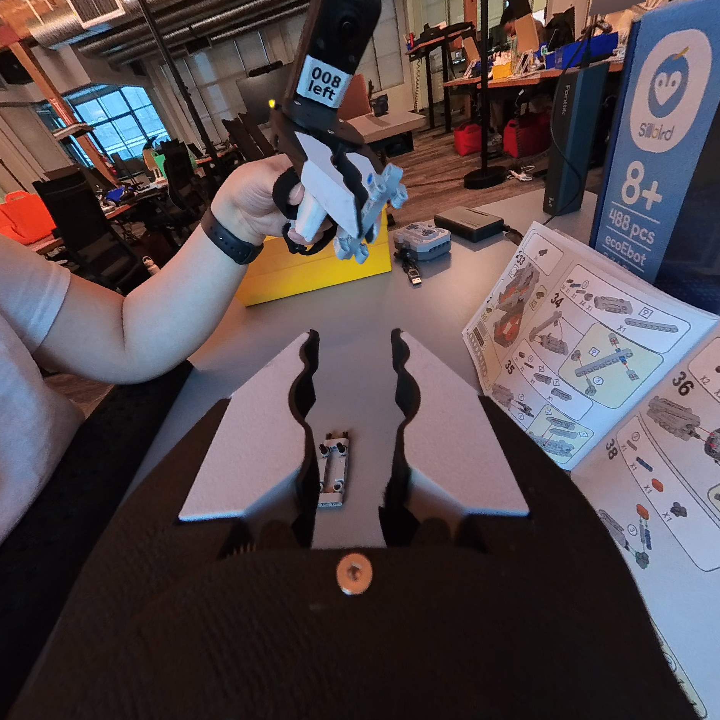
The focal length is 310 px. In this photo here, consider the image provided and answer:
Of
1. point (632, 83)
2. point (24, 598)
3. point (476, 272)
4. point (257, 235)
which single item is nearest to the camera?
point (632, 83)

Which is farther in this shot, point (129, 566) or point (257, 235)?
point (257, 235)

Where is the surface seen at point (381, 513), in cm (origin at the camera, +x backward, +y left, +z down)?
(-22.5, -1.6, 11.1)

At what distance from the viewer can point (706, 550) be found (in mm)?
126

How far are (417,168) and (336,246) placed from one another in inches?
180.42

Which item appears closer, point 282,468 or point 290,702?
point 290,702

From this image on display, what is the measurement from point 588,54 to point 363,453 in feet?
8.364

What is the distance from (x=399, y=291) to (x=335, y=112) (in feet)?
0.748

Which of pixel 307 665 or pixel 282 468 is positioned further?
pixel 282 468

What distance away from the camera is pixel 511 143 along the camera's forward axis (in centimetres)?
306.6

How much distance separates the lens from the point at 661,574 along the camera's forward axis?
0.459ft

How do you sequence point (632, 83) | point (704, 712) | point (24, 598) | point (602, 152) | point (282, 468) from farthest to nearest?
point (602, 152), point (24, 598), point (632, 83), point (704, 712), point (282, 468)

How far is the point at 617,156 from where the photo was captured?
0.580 ft

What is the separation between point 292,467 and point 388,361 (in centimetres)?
28.0

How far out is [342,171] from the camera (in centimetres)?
24.3

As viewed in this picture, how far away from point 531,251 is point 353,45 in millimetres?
213

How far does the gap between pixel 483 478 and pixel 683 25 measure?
0.673 ft

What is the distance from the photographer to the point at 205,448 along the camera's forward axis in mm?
77

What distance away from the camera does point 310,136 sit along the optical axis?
0.234 metres

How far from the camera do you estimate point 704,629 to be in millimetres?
124

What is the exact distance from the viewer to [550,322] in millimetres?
209

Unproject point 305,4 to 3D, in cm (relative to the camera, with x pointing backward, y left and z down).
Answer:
(-468.7, 82.7, -541.6)

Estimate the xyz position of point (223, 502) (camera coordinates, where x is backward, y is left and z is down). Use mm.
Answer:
(-65, 29, 30)
